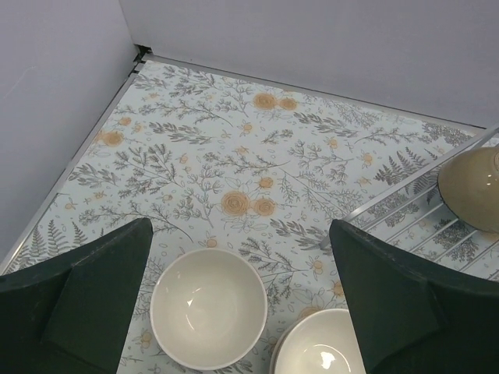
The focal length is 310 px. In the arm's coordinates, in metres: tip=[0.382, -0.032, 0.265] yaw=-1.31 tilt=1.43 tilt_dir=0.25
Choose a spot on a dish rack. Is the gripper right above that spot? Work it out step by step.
Dish rack: pixel (409, 216)
Going straight down, the gripper lands at: (229, 314)
Offset right in the image: about 0.247 m
Offset up in the image: about 0.131 m
Image right, in the arm's axes = (cos(yaw), sin(yaw)) = (cos(-1.31), sin(-1.31)) = (0.258, -0.966)
Image up, in the arm's axes = (-sin(yaw), cos(yaw)) = (0.966, 0.258)
Move = offset right * image right + offset up * image up = 0.247 * (0.258, -0.966) + 0.131 * (0.966, 0.258) = (0.190, -0.205) m
New position = tip + move = (0.382, -0.032) + (0.190, -0.205) = (0.572, -0.237) m
Distance to move = sqrt(0.190^2 + (-0.205)^2) = 0.280 m
Lined up (within 0.02 m)? 0.280 >= 0.02, so no
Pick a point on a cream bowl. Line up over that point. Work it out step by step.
Cream bowl: pixel (208, 301)
Going straight down, the gripper lands at: (229, 314)
Offset right in the image: about -0.026 m
Offset up in the image: about 0.013 m
Image right, in the arm's axes = (cos(yaw), sin(yaw)) = (cos(-1.31), sin(-1.31)) = (0.258, -0.966)
Image up, in the arm's axes = (-sin(yaw), cos(yaw)) = (0.966, 0.258)
Move = offset right * image right + offset up * image up = -0.026 * (0.258, -0.966) + 0.013 * (0.966, 0.258) = (0.006, 0.028) m
New position = tip + move = (0.382, -0.032) + (0.006, 0.028) = (0.388, -0.004) m
Distance to move = sqrt(0.006^2 + 0.028^2) = 0.029 m
Lined up before moving (within 0.02 m)? 0.029 >= 0.02, so no
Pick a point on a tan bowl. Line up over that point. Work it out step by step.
Tan bowl: pixel (468, 178)
Going straight down, the gripper lands at: (229, 314)
Offset right in the image: about 0.273 m
Offset up in the image: about 0.136 m
Image right, in the arm's axes = (cos(yaw), sin(yaw)) = (cos(-1.31), sin(-1.31)) = (0.258, -0.966)
Image up, in the arm's axes = (-sin(yaw), cos(yaw)) = (0.966, 0.258)
Move = offset right * image right + offset up * image up = 0.273 * (0.258, -0.966) + 0.136 * (0.966, 0.258) = (0.202, -0.229) m
New position = tip + move = (0.382, -0.032) + (0.202, -0.229) = (0.584, -0.261) m
Distance to move = sqrt(0.202^2 + (-0.229)^2) = 0.305 m
Lined up before moving (within 0.02 m)? 0.305 >= 0.02, so no
